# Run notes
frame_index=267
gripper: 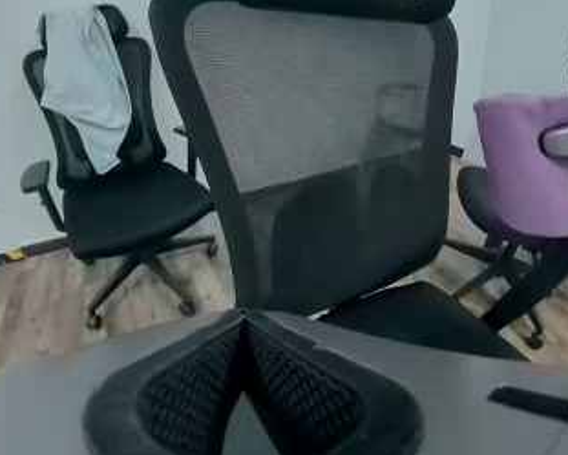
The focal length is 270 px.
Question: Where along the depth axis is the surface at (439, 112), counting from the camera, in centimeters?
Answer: 43.3

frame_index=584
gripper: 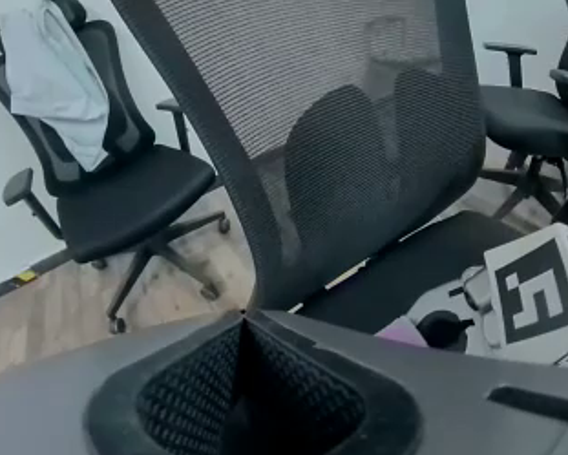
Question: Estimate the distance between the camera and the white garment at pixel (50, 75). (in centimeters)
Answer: 63.3

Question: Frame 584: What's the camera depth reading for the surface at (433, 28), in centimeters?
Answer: 30.4

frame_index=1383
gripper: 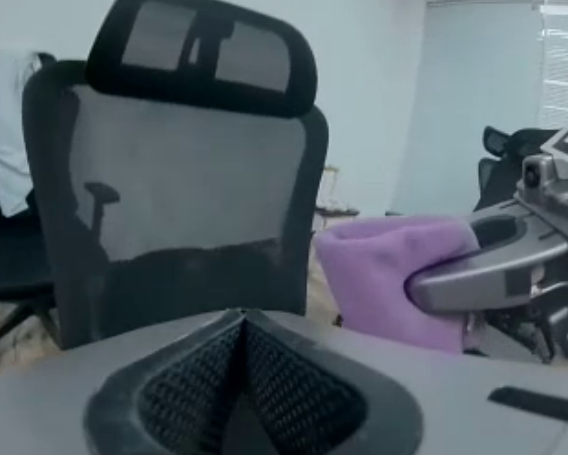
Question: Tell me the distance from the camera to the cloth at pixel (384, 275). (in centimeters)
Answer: 18.0

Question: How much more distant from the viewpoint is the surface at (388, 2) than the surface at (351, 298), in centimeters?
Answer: 186.2

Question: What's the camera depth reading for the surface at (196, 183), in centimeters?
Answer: 41.1

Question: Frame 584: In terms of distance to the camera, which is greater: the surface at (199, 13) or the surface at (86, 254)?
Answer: surface at (86, 254)

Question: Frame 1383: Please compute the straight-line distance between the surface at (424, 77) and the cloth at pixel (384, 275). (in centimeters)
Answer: 275.2

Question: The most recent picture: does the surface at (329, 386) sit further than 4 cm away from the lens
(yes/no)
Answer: yes

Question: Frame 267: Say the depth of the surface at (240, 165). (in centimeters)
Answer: 33.1

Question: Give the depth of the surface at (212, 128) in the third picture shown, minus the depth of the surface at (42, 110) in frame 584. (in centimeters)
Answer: -24.3

